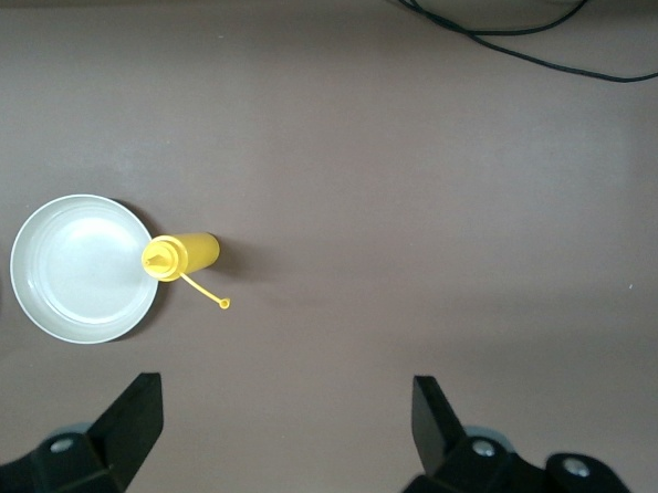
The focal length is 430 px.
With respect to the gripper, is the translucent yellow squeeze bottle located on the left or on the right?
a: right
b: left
b
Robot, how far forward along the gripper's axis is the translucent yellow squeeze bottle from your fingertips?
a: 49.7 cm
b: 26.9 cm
b
